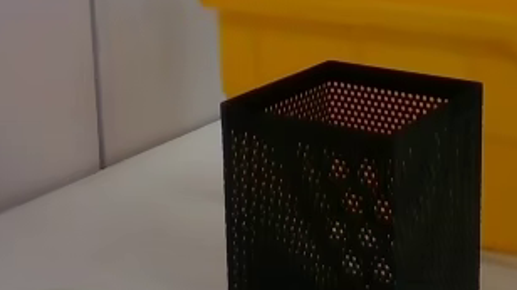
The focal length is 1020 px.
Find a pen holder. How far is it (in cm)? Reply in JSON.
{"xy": [353, 161], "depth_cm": 34.1}
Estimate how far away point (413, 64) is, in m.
0.485
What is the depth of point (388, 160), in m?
0.334
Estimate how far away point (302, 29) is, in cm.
50.7
